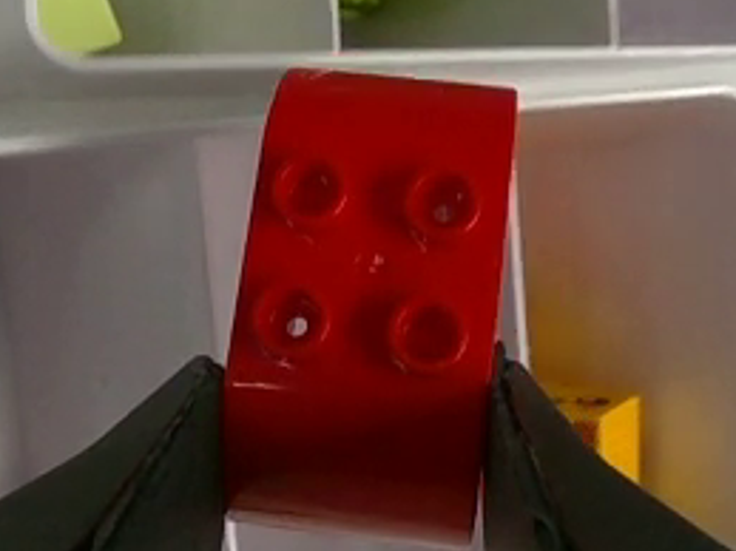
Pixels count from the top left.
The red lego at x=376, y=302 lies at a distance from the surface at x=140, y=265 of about 78mm.
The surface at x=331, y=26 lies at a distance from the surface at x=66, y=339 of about 85mm.
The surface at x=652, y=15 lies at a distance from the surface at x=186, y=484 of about 187mm.
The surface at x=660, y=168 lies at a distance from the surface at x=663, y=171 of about 1mm.
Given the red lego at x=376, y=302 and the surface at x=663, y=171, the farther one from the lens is the surface at x=663, y=171.
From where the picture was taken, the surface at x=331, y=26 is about 198mm away.
